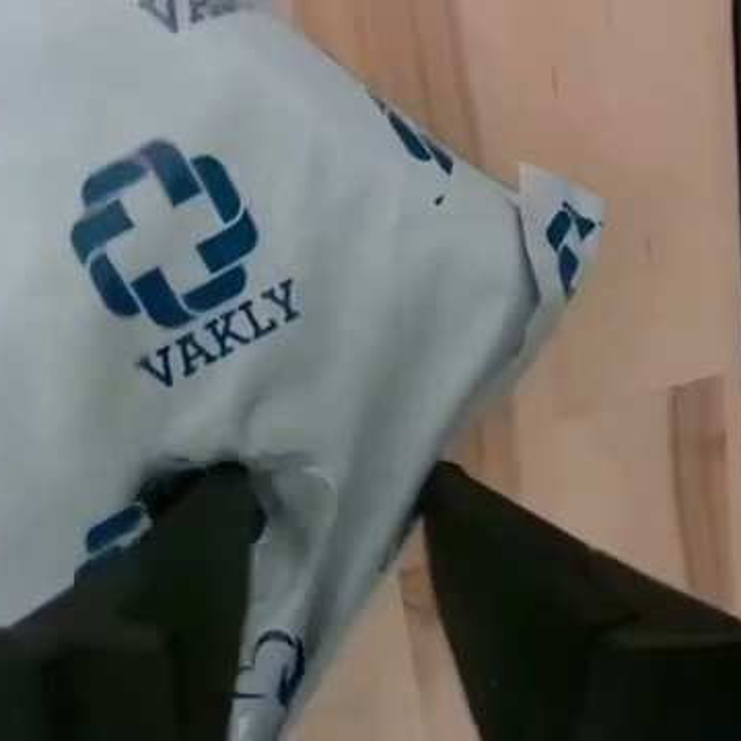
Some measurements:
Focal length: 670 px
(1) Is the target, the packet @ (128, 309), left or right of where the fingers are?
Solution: My answer: left.
